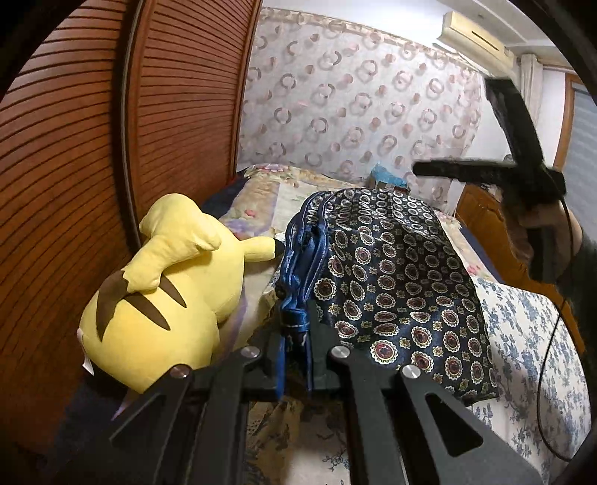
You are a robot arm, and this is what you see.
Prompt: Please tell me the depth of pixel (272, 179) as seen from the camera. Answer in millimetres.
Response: 1122 mm

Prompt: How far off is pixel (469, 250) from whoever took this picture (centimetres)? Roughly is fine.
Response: 101 cm

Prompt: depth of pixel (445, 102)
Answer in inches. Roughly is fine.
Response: 55 in

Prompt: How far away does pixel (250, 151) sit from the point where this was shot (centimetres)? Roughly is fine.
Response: 192 cm

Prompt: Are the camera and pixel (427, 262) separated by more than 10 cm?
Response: yes

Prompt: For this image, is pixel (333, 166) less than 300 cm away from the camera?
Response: yes

